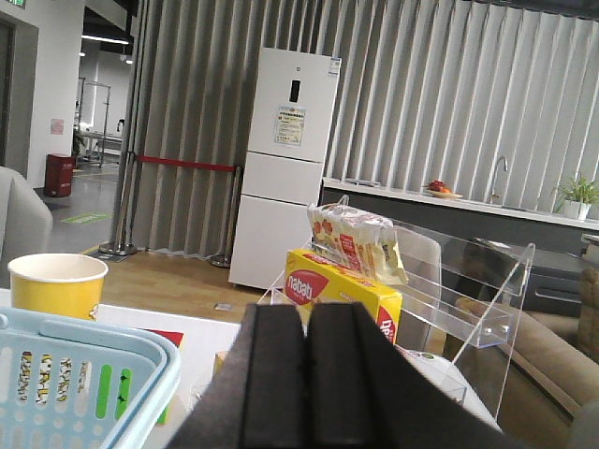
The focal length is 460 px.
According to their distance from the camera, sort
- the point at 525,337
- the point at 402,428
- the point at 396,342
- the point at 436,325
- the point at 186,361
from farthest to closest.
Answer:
the point at 525,337 > the point at 186,361 > the point at 396,342 > the point at 436,325 > the point at 402,428

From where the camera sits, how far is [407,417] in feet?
0.237

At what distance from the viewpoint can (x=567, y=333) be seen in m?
1.640

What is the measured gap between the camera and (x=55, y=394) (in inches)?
17.18

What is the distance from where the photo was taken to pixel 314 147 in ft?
11.839

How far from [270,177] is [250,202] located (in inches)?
10.40

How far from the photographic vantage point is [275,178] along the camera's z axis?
12.025ft

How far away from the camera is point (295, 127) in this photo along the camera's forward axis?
3600 mm

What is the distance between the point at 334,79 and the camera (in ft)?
11.584

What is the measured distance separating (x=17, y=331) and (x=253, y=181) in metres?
3.273

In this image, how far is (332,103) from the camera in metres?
3.556

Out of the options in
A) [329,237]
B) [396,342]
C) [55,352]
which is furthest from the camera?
[329,237]

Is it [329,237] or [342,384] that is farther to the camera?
[329,237]

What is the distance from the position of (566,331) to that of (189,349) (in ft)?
4.672

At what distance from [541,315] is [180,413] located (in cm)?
159.5

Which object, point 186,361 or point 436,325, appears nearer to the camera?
point 436,325

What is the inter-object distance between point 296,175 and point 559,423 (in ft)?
8.934

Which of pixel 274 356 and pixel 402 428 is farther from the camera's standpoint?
pixel 274 356

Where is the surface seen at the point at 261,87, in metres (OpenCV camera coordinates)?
(-0.272, -0.980, 3.585)

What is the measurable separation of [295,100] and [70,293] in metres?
3.165

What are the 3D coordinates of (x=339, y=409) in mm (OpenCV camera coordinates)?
(7, 33, 77)

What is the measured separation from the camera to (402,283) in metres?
0.576

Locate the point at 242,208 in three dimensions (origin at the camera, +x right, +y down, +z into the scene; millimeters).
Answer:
(-434, -44, 3718)
